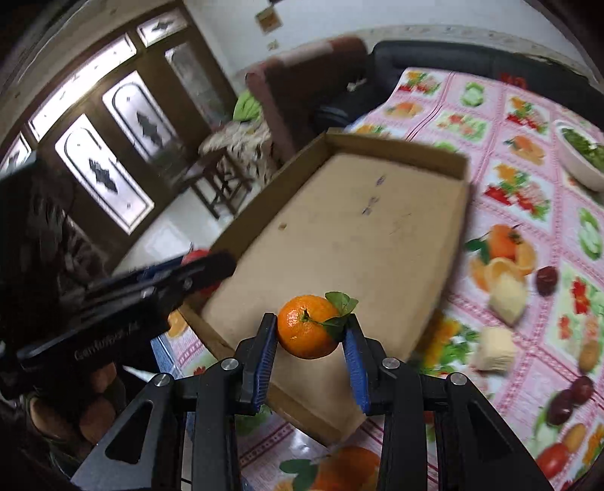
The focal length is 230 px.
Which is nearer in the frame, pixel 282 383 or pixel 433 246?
pixel 282 383

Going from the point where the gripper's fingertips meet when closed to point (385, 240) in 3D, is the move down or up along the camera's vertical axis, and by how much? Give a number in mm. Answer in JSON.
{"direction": "up", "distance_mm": 55}

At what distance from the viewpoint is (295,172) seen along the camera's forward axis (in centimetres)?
29.2

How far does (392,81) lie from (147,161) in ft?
8.820

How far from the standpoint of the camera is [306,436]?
0.453ft

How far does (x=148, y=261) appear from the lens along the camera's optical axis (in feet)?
6.727

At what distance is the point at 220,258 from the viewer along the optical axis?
142mm

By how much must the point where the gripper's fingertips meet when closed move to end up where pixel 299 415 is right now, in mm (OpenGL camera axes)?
(-7, -66, 0)

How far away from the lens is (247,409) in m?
0.065

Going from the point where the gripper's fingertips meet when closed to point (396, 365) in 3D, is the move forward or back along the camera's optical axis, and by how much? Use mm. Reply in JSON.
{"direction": "back", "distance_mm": 52}

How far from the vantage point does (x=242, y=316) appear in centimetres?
21.7

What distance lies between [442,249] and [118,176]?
10.095ft

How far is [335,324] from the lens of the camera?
108mm

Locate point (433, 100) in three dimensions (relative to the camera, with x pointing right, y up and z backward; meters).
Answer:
(0.254, 0.322, -0.337)

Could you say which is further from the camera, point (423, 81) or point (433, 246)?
point (423, 81)

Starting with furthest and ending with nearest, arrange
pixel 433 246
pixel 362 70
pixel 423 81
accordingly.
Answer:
1. pixel 362 70
2. pixel 423 81
3. pixel 433 246

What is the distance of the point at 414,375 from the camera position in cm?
7.0

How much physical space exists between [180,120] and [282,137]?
1972 mm

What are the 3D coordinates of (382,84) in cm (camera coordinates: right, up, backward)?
(48.6, 114.1, -114.0)

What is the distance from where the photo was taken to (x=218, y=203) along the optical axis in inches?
67.93

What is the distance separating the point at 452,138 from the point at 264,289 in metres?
0.350

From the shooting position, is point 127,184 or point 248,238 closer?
point 248,238

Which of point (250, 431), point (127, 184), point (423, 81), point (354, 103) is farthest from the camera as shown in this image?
point (127, 184)

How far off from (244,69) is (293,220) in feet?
10.130

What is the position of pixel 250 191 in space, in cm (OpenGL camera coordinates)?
(-49.8, 58.6, -188.9)

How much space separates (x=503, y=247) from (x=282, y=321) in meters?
0.215

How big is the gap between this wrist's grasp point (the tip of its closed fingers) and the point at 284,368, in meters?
0.072
